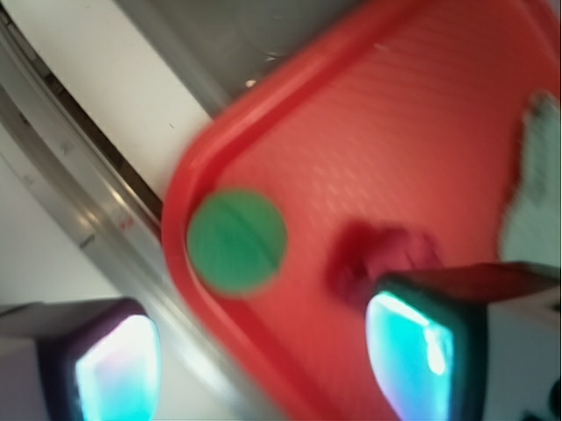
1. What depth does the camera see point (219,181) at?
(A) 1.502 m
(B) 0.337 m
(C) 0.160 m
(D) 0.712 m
C
